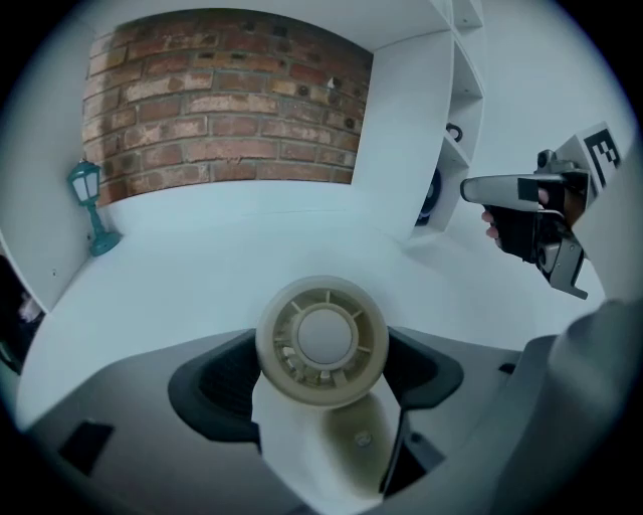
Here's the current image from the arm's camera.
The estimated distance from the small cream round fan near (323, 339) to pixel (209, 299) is 6.1 in.
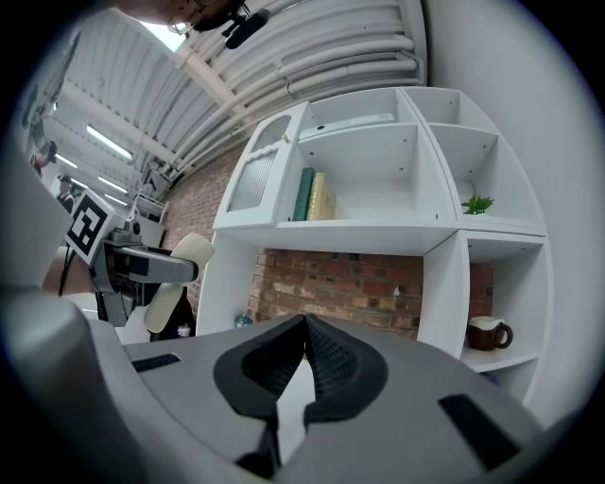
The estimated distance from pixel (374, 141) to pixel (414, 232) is 13.3 in.
